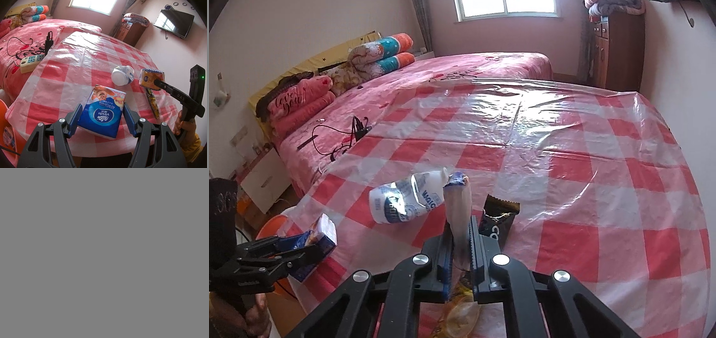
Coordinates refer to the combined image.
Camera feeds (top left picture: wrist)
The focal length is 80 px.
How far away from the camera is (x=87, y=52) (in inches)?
9.46

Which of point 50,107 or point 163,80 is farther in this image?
point 163,80

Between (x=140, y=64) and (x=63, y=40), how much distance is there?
1.209ft

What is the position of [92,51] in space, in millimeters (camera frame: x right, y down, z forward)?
(-34, -112, 256)

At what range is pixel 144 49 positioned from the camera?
1.18 meters

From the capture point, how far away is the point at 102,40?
367mm

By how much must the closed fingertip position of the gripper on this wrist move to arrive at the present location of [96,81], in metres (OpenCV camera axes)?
(-0.013, -0.042, 0.049)

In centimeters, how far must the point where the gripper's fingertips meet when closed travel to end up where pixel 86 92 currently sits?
4.1

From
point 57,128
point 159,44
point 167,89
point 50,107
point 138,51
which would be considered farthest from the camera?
point 159,44

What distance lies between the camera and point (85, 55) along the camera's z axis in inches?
8.97

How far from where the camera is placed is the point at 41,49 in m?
0.32

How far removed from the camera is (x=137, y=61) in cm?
38.2

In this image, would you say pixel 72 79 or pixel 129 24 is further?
pixel 129 24

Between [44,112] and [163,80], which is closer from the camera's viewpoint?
[44,112]

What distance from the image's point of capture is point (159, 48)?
84.1 cm

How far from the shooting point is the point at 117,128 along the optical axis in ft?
0.29

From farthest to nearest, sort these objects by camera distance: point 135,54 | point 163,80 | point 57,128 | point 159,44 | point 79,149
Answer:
1. point 159,44
2. point 135,54
3. point 163,80
4. point 79,149
5. point 57,128

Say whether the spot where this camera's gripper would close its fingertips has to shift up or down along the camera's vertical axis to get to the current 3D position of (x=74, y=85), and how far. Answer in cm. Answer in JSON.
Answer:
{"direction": "up", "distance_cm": 3.4}

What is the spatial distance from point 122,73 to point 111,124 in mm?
122

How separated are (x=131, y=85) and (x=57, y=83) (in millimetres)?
192

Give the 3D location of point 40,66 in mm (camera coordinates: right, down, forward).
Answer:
(-141, -41, 136)

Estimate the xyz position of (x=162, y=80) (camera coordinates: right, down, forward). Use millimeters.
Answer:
(168, -11, 173)

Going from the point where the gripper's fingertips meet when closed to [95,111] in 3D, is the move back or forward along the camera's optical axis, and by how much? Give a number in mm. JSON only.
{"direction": "back", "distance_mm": 33}

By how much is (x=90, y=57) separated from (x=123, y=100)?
172 millimetres

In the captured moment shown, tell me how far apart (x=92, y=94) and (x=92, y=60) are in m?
0.14

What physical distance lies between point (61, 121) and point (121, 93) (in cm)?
9.2

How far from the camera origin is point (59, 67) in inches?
6.30
